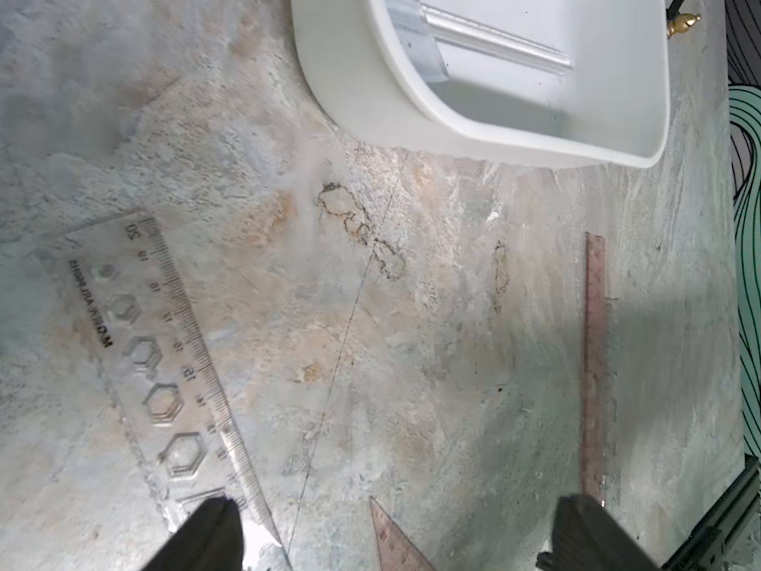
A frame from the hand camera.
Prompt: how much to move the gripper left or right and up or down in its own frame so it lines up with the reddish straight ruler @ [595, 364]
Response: right: 5.9in, down: 5.5in

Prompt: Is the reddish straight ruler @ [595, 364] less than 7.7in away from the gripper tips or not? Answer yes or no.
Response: no

